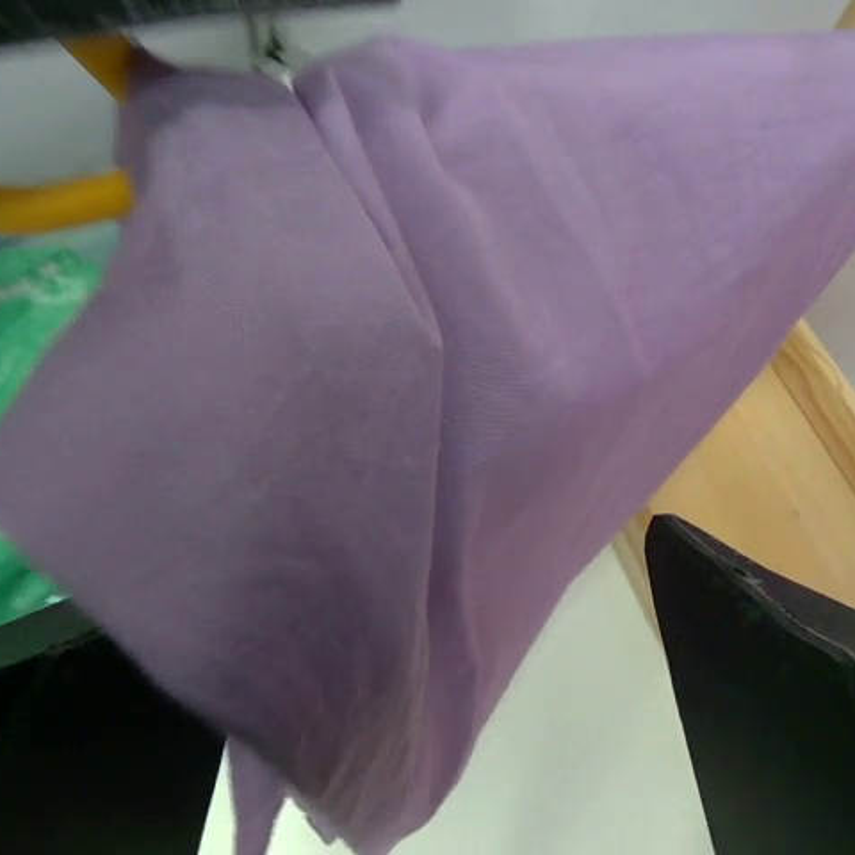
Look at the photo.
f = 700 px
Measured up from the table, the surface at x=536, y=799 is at 0.0 centimeters.
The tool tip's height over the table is 34.7 centimeters.
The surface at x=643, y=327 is 37.1 centimeters above the table.
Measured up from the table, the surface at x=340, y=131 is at 41.7 centimeters.
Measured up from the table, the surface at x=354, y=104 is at 41.6 centimeters.
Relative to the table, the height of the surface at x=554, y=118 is 40.1 centimeters.
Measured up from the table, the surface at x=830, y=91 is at 38.2 centimeters.
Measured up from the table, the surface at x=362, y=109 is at 41.6 centimeters.
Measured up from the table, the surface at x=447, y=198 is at 40.7 centimeters.
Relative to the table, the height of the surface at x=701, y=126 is 38.9 centimeters.
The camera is 48.7 centimeters above the table.
